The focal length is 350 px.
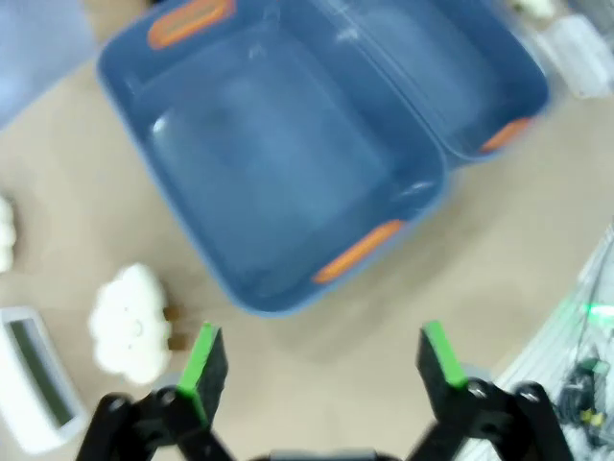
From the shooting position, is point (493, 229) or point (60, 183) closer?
point (60, 183)

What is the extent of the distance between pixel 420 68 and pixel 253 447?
457 mm

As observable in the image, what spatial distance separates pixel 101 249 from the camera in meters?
0.301

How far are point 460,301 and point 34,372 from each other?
436mm

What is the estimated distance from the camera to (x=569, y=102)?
42.1 cm

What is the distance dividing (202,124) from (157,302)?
0.576ft

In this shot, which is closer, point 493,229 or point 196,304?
point 196,304

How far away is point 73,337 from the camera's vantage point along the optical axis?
0.283 metres

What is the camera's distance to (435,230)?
35.5 centimetres

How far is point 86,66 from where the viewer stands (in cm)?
32.1

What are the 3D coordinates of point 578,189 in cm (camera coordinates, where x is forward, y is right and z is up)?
(40.2, 40.4, 6.8)

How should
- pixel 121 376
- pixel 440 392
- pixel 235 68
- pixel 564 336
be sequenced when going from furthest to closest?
pixel 564 336, pixel 235 68, pixel 121 376, pixel 440 392

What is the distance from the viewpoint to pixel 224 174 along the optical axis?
32.2 cm

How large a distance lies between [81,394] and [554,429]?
1.242ft

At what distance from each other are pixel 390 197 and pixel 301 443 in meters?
0.265

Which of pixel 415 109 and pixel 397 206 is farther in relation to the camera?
pixel 397 206

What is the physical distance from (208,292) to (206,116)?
172 millimetres

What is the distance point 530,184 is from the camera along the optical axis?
384mm

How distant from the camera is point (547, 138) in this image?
399 millimetres

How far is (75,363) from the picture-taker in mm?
279

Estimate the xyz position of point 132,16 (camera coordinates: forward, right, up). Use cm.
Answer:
(33.3, -21.6, 27.2)

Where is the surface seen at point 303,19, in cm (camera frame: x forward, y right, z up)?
(29.5, -0.3, 21.1)

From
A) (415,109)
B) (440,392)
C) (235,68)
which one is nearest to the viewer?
(440,392)
